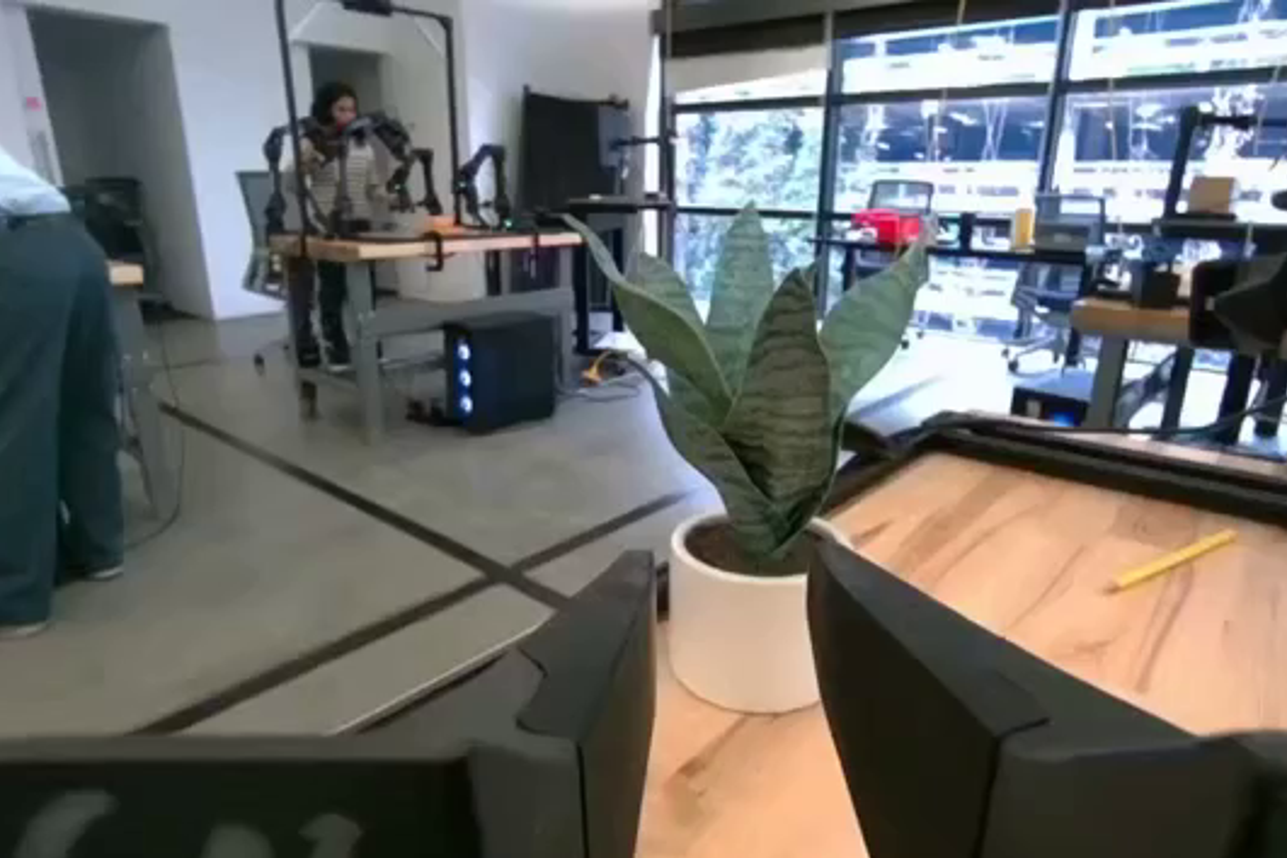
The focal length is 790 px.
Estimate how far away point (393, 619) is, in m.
2.103
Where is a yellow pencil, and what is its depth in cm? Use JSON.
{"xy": [1150, 570], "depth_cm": 55.1}
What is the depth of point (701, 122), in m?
4.993
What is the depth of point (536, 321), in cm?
359.7
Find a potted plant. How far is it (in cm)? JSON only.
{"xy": [769, 372], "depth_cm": 32.1}
